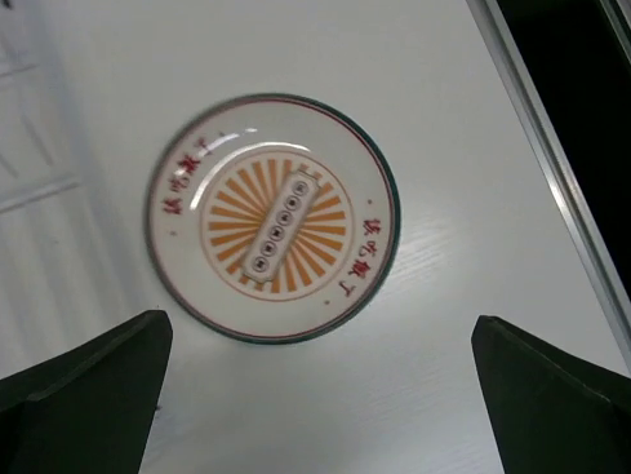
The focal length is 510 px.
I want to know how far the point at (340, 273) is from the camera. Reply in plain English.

The camera is 16.4 inches from the point at (340, 273).

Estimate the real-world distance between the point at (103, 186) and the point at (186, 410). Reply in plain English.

That's roughly 7.5 inches.

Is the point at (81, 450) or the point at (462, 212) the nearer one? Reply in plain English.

The point at (81, 450), it seems.

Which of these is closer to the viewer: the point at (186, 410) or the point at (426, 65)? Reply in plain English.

the point at (186, 410)

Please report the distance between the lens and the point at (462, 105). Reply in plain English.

Close to 17.8 inches.

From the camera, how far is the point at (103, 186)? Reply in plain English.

16.4 inches or so.

